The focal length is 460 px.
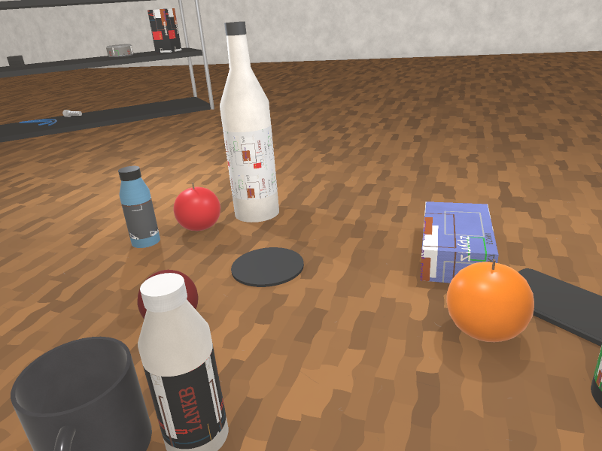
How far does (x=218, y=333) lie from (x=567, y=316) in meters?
0.366

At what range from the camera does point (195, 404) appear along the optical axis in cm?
34.2

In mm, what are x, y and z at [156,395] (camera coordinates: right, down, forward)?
(-106, 124, 340)

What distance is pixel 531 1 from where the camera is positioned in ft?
7.796

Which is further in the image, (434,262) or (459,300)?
(434,262)

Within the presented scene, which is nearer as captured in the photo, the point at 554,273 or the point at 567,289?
the point at 567,289

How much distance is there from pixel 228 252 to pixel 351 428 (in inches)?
13.79

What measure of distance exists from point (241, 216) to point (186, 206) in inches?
3.85

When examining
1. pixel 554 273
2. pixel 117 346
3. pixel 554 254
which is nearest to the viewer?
pixel 117 346

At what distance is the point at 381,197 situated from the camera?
82.3 centimetres

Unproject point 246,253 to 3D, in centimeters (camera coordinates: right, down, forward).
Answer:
(-7.7, 4.0, 65.9)

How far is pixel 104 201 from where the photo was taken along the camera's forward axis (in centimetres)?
89.5

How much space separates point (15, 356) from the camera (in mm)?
495

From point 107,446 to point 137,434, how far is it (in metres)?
0.026

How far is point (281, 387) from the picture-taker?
0.429 m

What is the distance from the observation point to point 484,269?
1.475ft

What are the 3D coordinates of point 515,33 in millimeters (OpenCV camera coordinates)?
(1137, -1018, 2458)

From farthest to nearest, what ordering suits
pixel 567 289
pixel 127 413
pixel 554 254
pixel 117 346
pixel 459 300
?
1. pixel 554 254
2. pixel 567 289
3. pixel 459 300
4. pixel 117 346
5. pixel 127 413

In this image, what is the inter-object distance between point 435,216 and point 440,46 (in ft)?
7.487

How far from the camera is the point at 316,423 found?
1.278 feet

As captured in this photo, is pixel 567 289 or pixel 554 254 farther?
pixel 554 254

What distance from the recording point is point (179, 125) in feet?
4.775

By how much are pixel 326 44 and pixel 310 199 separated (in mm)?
2217
